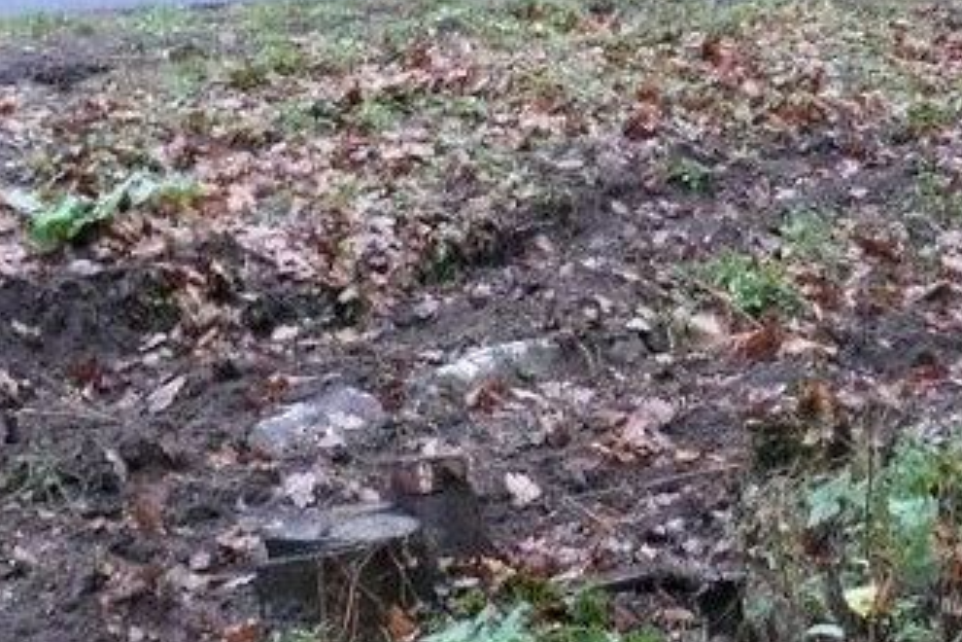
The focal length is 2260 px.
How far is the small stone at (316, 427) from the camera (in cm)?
613.7
